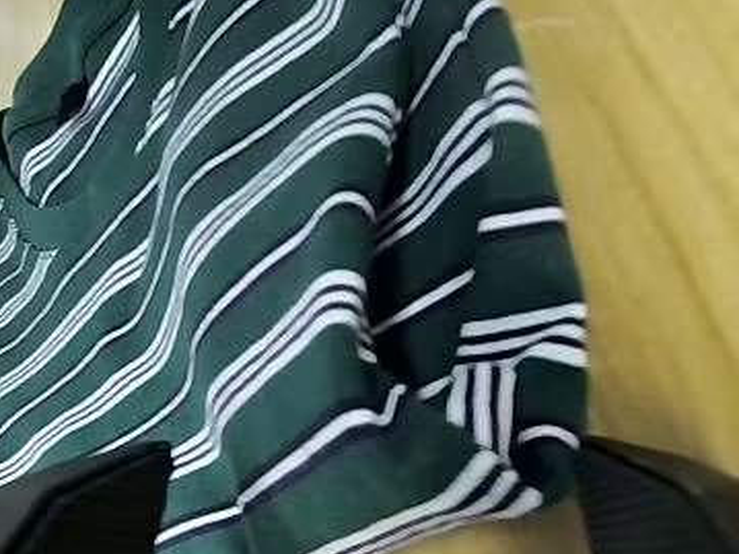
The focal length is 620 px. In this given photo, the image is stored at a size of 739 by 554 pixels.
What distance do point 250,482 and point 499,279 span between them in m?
0.064

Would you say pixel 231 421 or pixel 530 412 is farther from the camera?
pixel 231 421

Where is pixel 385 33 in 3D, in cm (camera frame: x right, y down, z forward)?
(0.3, -4.9, 13.9)

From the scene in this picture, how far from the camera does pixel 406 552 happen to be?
11.9 centimetres

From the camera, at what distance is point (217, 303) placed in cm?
14.6

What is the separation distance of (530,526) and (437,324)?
1.57 inches

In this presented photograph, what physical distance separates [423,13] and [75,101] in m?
0.175

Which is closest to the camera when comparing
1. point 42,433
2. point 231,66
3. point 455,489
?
point 455,489

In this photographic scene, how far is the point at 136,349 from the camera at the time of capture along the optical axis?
198 millimetres

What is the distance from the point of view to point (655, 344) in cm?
10.0

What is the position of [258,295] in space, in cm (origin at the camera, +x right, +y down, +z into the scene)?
(-2.4, 0.4, 13.6)

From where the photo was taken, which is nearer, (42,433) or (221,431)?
(221,431)

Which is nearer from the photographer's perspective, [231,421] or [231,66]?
[231,421]

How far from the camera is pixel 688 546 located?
6.3 centimetres

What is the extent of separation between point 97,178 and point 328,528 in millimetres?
178

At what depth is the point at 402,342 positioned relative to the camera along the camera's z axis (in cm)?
12.1

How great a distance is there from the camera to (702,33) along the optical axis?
11.0 centimetres

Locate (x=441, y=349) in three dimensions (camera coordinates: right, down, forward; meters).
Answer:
(0.013, 0.014, 0.115)

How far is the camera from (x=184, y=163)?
0.177 metres

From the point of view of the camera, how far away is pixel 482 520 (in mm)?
107

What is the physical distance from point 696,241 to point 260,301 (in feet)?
0.271

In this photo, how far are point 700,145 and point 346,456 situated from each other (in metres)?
0.077

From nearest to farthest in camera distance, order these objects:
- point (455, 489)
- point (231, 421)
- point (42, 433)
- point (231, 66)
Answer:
point (455, 489) → point (231, 421) → point (231, 66) → point (42, 433)
